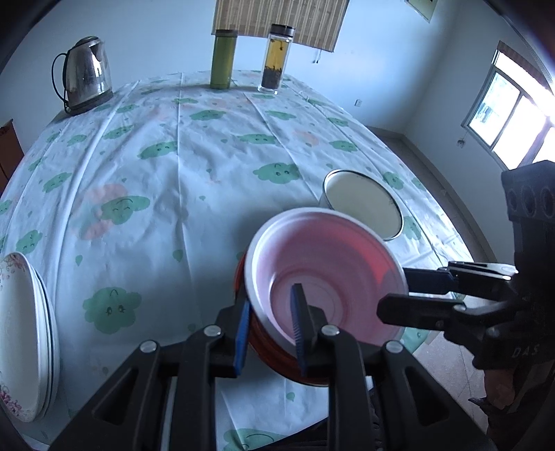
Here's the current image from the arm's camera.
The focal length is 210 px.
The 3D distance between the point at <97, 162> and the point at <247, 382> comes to 37cm.
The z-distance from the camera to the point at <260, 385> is 14cm.
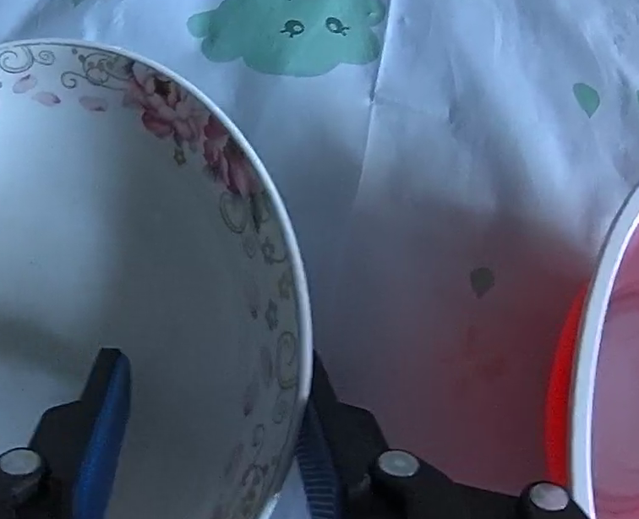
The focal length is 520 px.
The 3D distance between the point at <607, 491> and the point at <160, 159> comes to 16cm.
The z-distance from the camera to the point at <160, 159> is 13cm.
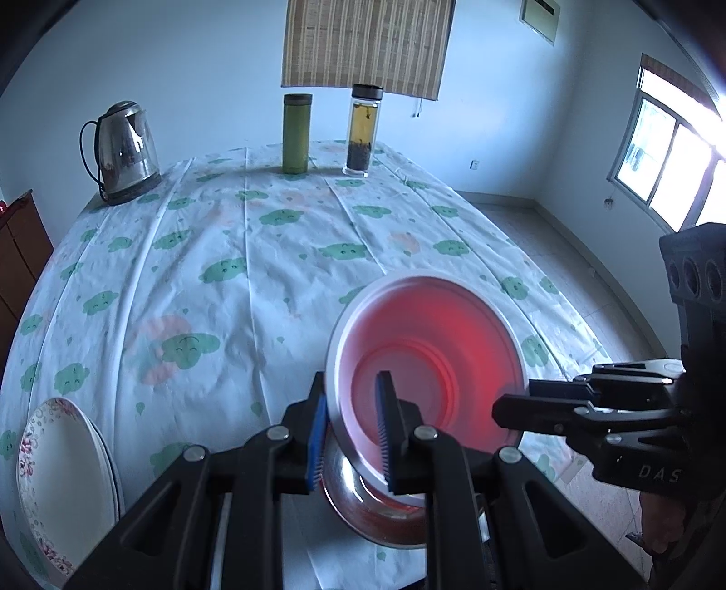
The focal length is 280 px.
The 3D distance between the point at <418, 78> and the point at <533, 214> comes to 213cm.
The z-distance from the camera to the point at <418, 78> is 147cm.
